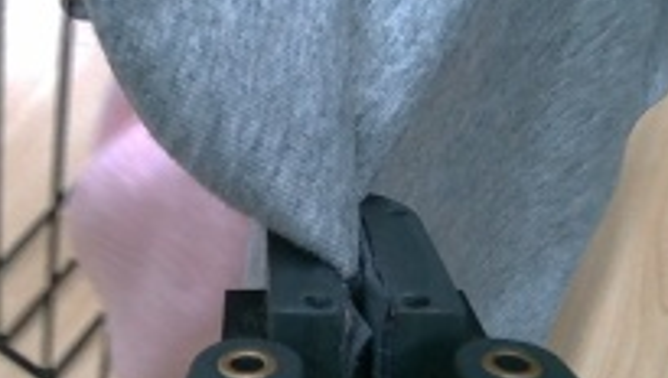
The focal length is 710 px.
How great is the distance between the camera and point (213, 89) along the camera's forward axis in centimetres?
8.5

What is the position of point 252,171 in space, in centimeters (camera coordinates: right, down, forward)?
(-1.1, -0.2, 8.9)

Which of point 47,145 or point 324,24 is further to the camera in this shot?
point 47,145

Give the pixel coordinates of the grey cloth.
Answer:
(386, 1)

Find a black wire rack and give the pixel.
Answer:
(8, 249)

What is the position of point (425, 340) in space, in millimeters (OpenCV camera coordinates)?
(10, 17, 78)

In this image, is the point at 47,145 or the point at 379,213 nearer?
the point at 379,213

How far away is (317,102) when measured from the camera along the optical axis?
86 mm

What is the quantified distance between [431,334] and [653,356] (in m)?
0.289

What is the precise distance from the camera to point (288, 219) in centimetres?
9.1

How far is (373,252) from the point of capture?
0.305 ft

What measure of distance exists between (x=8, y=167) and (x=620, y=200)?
326mm

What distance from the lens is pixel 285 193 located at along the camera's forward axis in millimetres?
90

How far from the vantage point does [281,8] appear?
0.272ft

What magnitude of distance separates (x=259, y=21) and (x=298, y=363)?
0.040 meters

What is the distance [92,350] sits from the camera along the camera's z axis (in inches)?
12.56

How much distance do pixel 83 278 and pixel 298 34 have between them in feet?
0.949

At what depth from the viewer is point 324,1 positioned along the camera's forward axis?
83 millimetres

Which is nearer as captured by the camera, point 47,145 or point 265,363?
point 265,363
